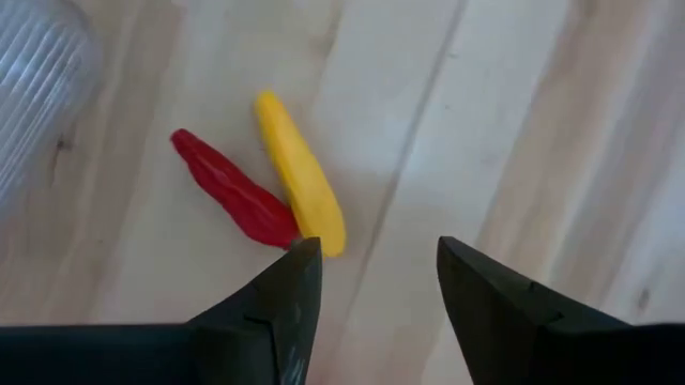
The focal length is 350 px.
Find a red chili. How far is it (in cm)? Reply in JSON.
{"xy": [231, 198], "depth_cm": 12.3}
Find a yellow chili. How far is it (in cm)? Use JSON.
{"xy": [300, 175], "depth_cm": 12.4}
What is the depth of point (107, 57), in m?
0.120
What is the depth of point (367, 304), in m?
0.149
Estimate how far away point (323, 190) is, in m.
0.128
